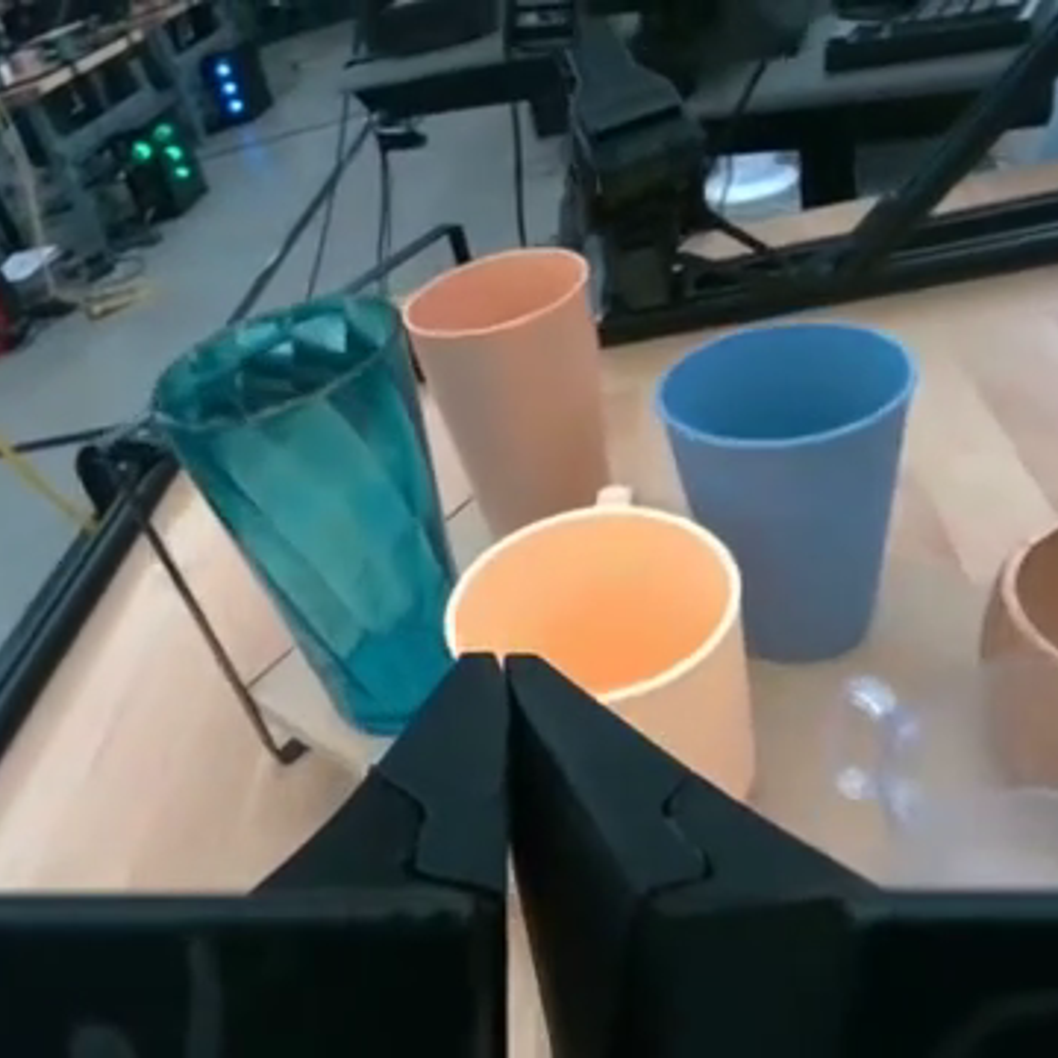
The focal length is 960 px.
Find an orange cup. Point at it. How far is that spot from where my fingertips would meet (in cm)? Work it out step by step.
Where the fingertips would meet: at (504, 705), depth ≈ 11.0 cm
Orange cup: at (601, 592), depth ≈ 31.5 cm
Forward = object depth - fingertip depth = 31.5 - 11.0 = 20.5 cm
Right of the fingertips ≈ 5.1 cm
Down from the fingertips ≈ -0.1 cm
Distance = √(forward² + right² + down²) = √(20.5² + 5.1² + (-0.1)²) = 21.1 cm
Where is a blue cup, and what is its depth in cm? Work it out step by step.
Position in the image: (783, 401)
Opposite edges: (787, 327), (787, 659)
Span in the image = 659 - 327 = 332 px
Real span ≈ 12.0 cm
Depth = focal length · real span / span in the image = 960 · 12.0 / 332 = 34.7 cm
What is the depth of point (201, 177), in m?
5.039
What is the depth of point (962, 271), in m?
0.628
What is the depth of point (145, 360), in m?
3.379
